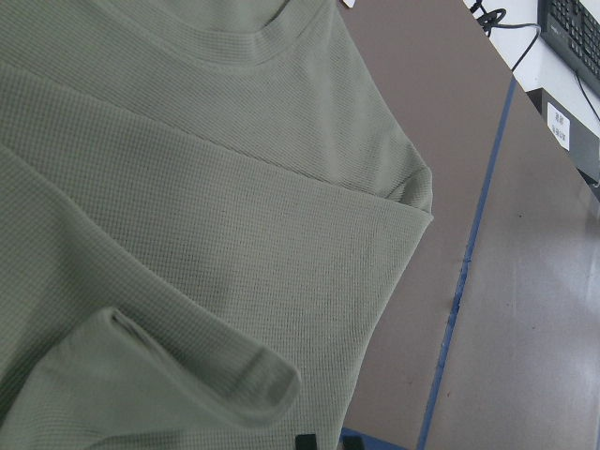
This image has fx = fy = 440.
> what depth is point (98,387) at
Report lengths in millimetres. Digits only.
193
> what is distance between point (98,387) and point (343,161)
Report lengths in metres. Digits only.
0.204
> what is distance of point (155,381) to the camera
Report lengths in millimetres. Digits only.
205
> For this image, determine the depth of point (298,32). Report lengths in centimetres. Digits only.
28.7
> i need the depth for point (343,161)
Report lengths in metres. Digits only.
0.308
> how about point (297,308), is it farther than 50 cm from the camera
no
